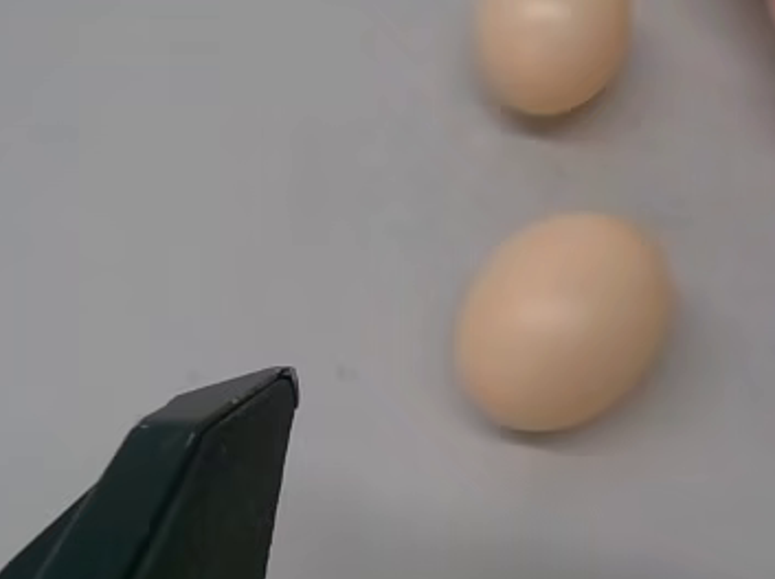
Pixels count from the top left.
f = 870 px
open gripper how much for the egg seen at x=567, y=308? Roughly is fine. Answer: 5cm
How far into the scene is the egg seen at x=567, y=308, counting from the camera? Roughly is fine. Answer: 16cm
